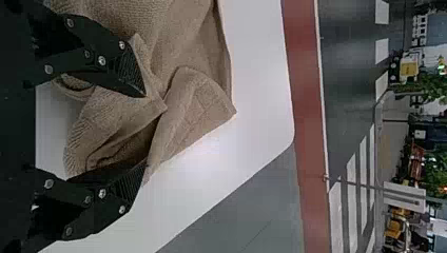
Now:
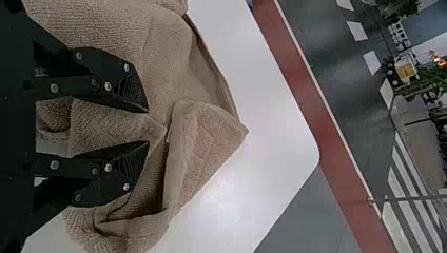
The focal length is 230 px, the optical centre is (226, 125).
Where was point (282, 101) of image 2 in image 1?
[277, 84]
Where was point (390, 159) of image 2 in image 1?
[357, 146]
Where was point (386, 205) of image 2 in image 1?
[337, 184]
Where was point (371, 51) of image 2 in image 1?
[386, 38]
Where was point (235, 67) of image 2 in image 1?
[244, 42]
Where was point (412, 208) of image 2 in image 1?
[357, 192]
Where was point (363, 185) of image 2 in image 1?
[324, 162]
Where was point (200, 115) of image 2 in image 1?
[198, 87]
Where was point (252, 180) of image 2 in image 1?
[228, 151]
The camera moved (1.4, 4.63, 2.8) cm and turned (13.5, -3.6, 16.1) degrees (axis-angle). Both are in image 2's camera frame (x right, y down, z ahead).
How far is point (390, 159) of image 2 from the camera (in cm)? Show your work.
In image 1: (357, 146)
Lens distortion: small
Corrected for the turn = (357, 146) rotated by (-13.5, 3.6, -16.1) degrees = (390, 161)
Shift in y = 161 − 159 = 2 px, too small to triangulate
Depth by eye ≈ 417.7 cm
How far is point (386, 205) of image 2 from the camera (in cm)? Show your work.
In image 1: (337, 184)
Lens distortion: small
Corrected for the turn = (337, 184) rotated by (-13.5, 3.6, -16.1) degrees = (387, 208)
Shift in y = 208 − 205 = 3 px, too small to triangulate
Depth by eye ≈ 317.1 cm
